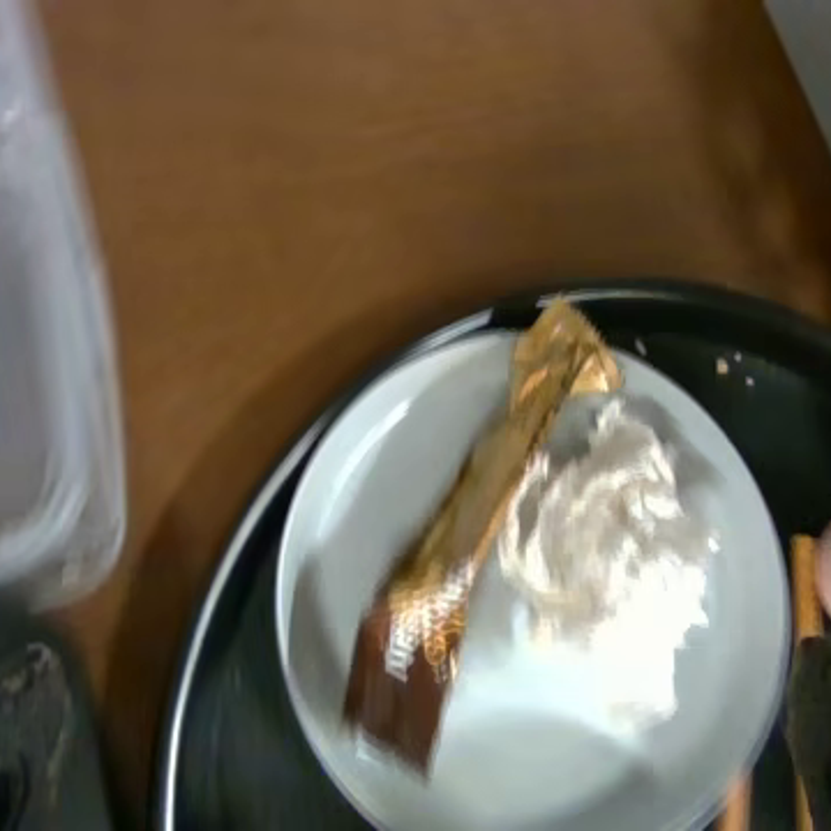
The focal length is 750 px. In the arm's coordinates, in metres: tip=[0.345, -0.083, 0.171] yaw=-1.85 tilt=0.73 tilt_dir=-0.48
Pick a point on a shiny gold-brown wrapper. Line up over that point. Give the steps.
Shiny gold-brown wrapper: at (402, 670)
Going straight down, the gripper lands at: (341, 639)
Error right in the picture ≈ 0.018 m
Error up in the picture ≈ -0.008 m
Picture right, in the arm's axes = (cos(yaw), sin(yaw)) = (cos(-1.85), sin(-1.85)) = (-0.276, -0.961)
Picture up, in the arm's axes = (-sin(yaw), cos(yaw)) = (0.961, -0.276)
Move = error right × picture right + error up × picture up = 0.018 × (-0.276, -0.961) + (-0.008) × (0.961, -0.276) = (-0.013, -0.015) m
New position = tip + move = (0.345, -0.083) + (-0.013, -0.015) = (0.332, -0.098) m
Distance to move = √((-0.013)² + (-0.015)²) = 0.01985 m
Lined up to begin with (within 0.02 m)? 0.01985 < 0.02, so yes
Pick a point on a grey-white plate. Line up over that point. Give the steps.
Grey-white plate: at (536, 769)
Going straight down, the gripper lands at: (341, 639)
Error right in the picture ≈ 0.070 m
Error up in the picture ≈ -0.044 m
Picture right, in the arm's axes = (cos(yaw), sin(yaw)) = (cos(-1.85), sin(-1.85)) = (-0.276, -0.961)
Picture up, in the arm's axes = (-sin(yaw), cos(yaw)) = (0.961, -0.276)
Move = error right × picture right + error up × picture up = 0.070 × (-0.276, -0.961) + (-0.044) × (0.961, -0.276) = (-0.062, -0.055) m
New position = tip + move = (0.345, -0.083) + (-0.062, -0.055) = (0.283, -0.138) m
Distance to move = √((-0.062)² + (-0.055)²) = 0.083 m
Lined up to begin with (within 0.02 m)? 0.083 ≥ 0.02, so no
